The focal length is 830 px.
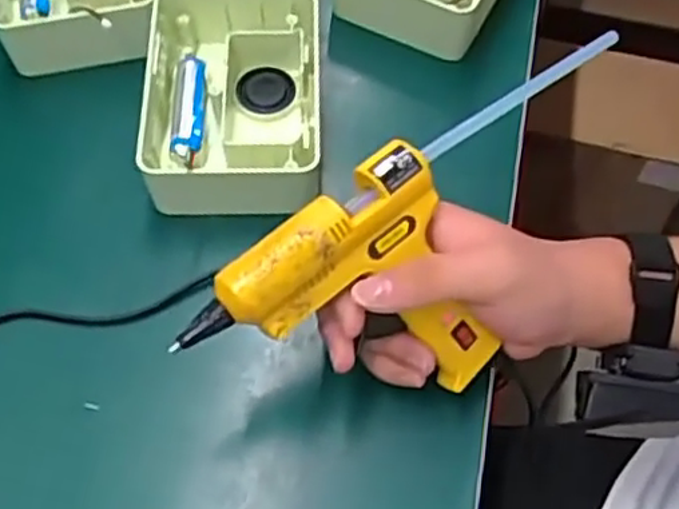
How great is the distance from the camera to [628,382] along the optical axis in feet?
1.402

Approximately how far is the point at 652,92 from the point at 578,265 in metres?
0.761

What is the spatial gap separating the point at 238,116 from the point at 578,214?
2.423 feet

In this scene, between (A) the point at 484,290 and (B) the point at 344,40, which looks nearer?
(A) the point at 484,290

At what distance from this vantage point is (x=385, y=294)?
0.388 meters

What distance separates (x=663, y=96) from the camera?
1092 mm

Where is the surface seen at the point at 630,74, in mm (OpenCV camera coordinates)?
(381, -236, 1095)

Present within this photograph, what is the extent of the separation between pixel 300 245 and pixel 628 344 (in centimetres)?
18.6

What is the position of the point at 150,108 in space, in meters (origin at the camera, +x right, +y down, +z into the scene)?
(-0.115, -0.089, 0.511)

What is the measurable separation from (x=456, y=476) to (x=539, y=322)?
0.094 metres

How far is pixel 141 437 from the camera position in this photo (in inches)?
17.71

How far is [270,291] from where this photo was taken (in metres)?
0.370

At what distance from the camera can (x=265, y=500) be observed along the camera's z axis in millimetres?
435

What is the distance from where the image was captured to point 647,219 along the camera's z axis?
116.2 cm

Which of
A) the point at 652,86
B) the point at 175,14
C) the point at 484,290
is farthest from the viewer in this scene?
the point at 652,86

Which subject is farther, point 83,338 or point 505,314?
point 83,338

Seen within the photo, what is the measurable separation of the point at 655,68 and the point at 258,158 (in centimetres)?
78.6

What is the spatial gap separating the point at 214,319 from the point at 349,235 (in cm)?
7.2

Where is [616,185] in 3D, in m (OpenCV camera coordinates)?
(0.381, -0.095, 1.143)

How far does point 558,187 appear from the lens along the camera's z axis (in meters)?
1.144

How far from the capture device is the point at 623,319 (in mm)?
431

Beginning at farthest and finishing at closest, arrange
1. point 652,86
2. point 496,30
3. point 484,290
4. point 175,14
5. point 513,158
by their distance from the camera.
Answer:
point 652,86, point 496,30, point 175,14, point 513,158, point 484,290
